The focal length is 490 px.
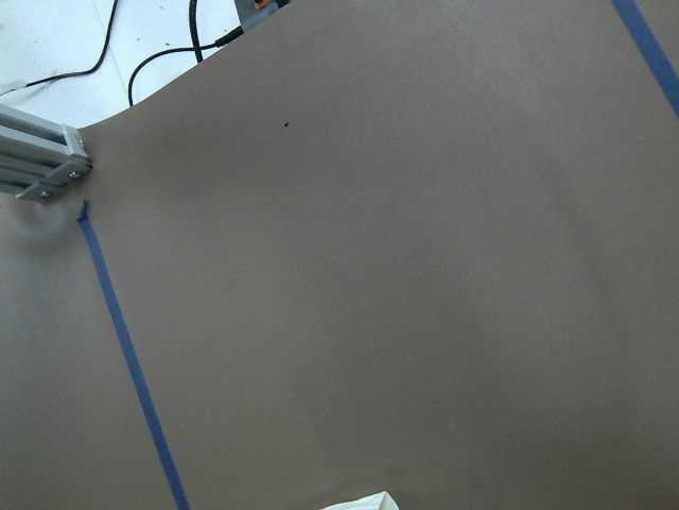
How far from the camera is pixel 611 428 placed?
27.4 centimetres

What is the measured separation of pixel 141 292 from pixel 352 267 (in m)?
0.170

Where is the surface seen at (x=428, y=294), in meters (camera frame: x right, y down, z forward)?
(0.055, 0.026, 0.310)

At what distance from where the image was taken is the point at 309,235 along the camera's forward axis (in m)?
0.337

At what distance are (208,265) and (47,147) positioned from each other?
140 millimetres

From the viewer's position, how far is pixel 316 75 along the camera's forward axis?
342 millimetres

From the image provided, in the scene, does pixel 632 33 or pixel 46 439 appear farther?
pixel 46 439

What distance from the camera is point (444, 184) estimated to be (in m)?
0.311

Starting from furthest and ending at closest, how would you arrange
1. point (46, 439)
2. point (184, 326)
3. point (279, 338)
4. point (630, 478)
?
point (46, 439)
point (184, 326)
point (279, 338)
point (630, 478)

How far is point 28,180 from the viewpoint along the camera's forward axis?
37.1 centimetres

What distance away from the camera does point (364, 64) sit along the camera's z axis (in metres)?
0.332

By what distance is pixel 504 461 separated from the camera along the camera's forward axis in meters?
0.290

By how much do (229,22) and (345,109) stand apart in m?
0.222

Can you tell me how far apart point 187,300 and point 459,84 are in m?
0.242

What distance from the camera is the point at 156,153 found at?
0.378 m

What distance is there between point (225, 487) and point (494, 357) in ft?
0.681

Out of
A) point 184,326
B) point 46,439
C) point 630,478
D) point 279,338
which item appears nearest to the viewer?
point 630,478

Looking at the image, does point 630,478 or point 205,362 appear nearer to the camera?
point 630,478

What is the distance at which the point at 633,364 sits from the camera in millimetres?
273

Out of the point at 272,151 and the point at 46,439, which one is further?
the point at 46,439

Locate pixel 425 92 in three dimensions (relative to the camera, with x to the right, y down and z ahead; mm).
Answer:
(55, -104, 318)

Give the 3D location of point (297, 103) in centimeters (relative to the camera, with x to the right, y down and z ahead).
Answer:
(-3.0, -10.5, 34.5)

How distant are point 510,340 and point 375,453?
0.112 metres
